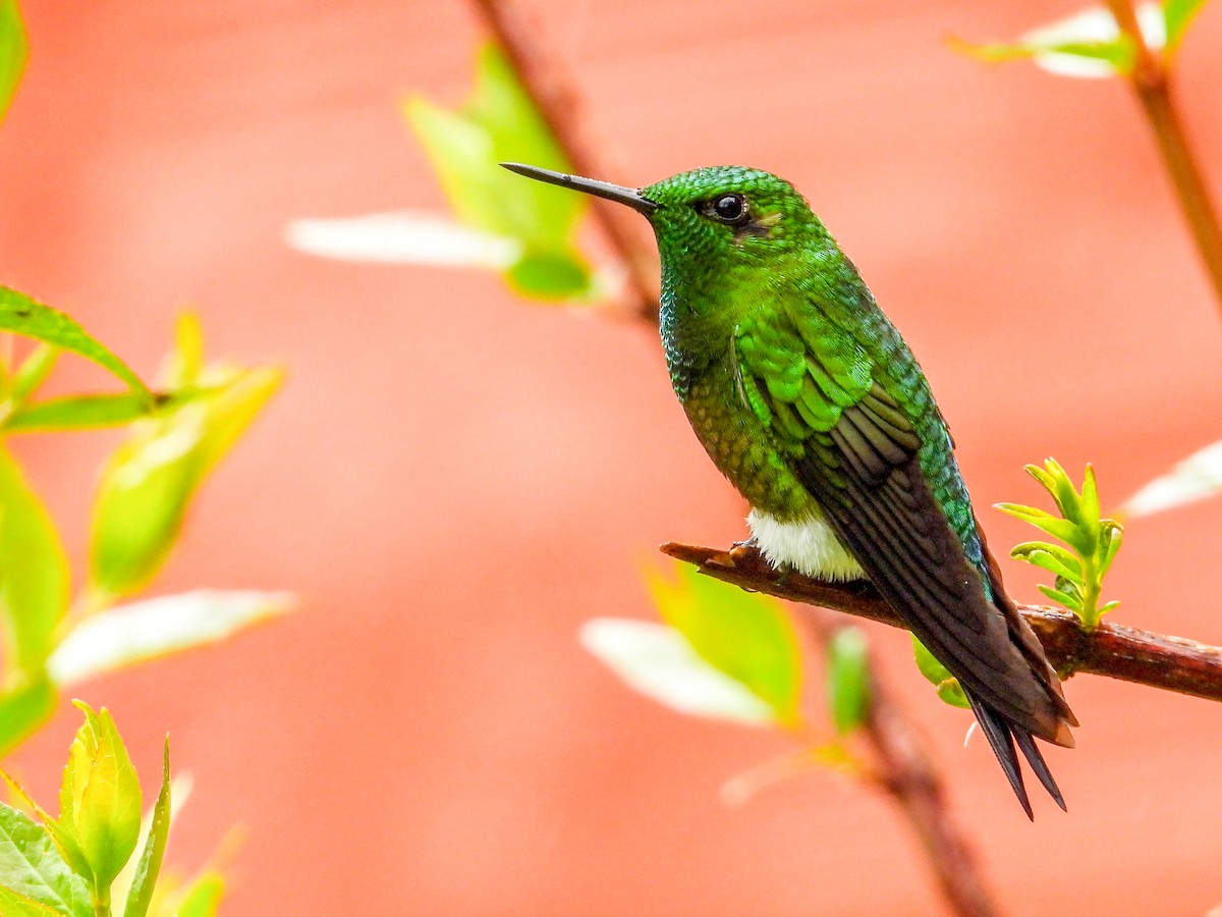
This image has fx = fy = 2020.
> What's the actual width across the hummingbird at (x=833, y=436), in inches? No need to be exact.
1 inch
> Tell me the distance between the camera and the hummingbird at (x=833, y=436). Use inches. No need to be exact.
9 inches
